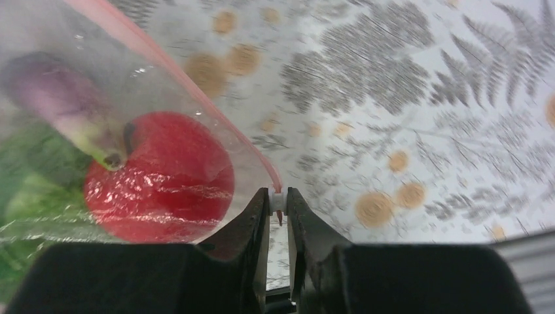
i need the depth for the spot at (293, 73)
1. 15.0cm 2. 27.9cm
2
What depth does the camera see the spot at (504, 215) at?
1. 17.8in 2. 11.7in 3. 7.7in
2
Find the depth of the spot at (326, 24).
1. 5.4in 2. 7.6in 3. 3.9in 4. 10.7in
4
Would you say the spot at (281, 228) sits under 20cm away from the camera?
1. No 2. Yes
1
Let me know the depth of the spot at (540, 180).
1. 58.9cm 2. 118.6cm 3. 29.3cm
3
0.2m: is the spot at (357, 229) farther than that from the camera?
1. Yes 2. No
1
